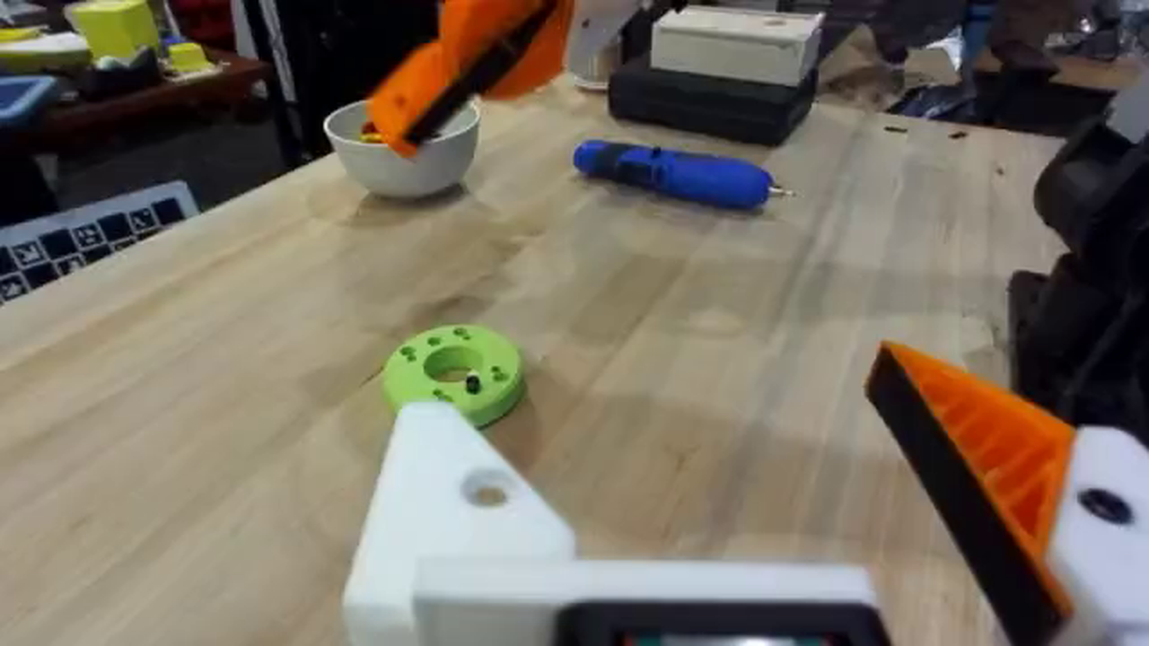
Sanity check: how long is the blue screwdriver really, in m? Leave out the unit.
0.207
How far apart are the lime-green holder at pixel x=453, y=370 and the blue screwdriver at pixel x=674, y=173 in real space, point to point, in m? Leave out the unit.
0.325
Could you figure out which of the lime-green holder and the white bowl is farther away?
white bowl
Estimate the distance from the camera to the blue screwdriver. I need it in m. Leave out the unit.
0.640
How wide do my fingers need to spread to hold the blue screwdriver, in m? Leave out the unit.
0.045
